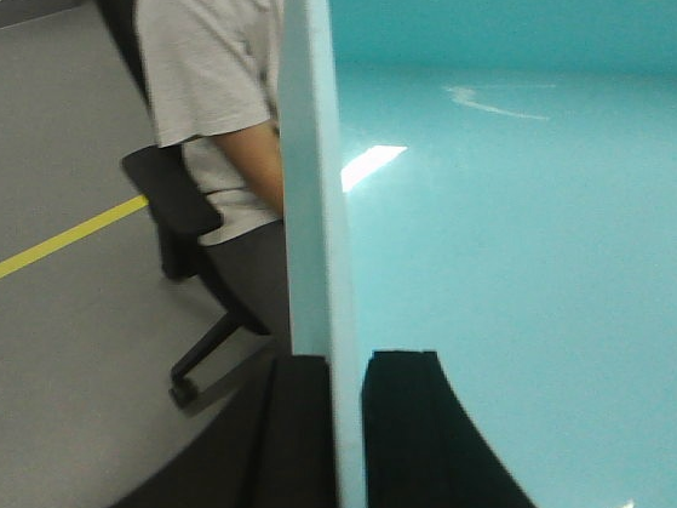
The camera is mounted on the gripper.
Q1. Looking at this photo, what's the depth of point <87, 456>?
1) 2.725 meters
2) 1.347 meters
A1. 2)

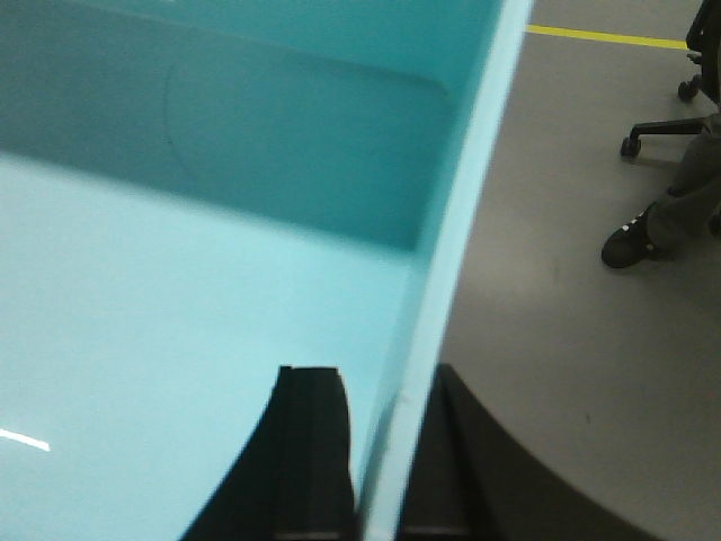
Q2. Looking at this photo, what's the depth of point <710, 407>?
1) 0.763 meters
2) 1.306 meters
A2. 2)

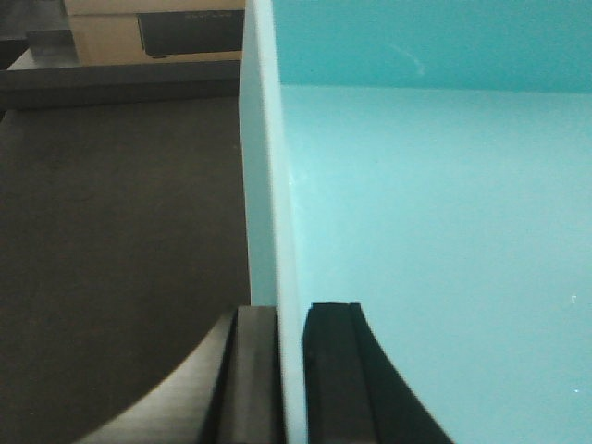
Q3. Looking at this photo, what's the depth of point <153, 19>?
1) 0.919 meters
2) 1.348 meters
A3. 1)

